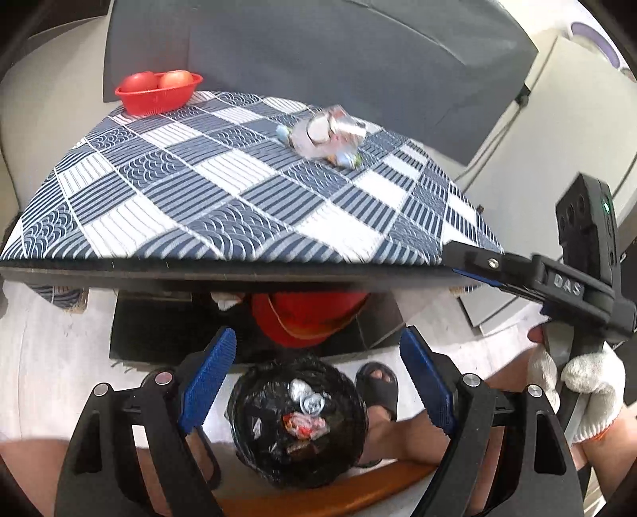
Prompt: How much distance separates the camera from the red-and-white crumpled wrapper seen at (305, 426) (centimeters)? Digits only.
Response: 41.4

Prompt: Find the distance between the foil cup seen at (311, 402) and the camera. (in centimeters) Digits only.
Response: 44.2

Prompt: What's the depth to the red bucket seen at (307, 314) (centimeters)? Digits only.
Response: 40.4

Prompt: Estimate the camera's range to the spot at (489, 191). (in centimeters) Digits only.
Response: 74.1

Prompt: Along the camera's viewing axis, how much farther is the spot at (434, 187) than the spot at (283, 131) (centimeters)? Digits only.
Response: 11.5

